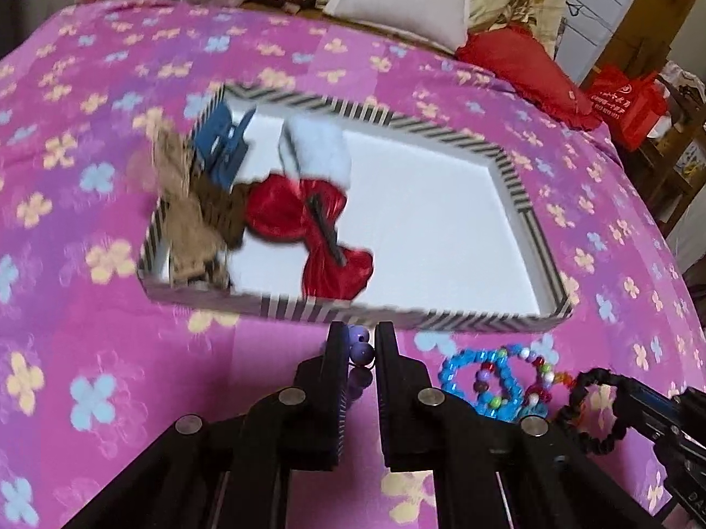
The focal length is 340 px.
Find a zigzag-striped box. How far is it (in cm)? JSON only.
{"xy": [440, 208], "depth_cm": 32.5}
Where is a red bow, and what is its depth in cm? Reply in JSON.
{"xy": [286, 210], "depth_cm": 23.0}
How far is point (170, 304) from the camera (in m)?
0.19
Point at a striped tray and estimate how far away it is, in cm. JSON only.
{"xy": [540, 274], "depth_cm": 29.4}
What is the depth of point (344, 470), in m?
0.17
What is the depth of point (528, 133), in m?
0.54
